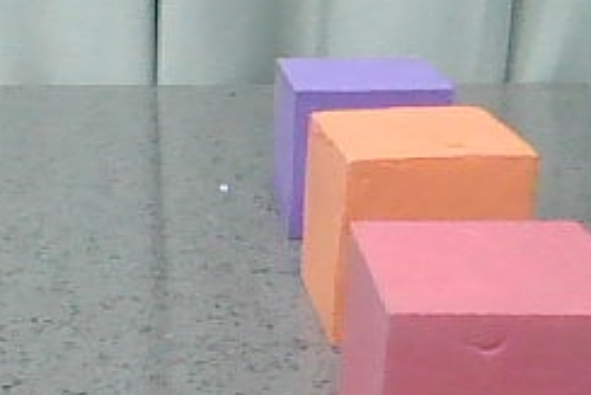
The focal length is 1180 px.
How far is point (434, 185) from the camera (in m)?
0.36
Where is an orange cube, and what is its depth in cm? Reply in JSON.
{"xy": [403, 161], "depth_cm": 35.4}
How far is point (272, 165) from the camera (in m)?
0.51
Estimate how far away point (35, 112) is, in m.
0.65
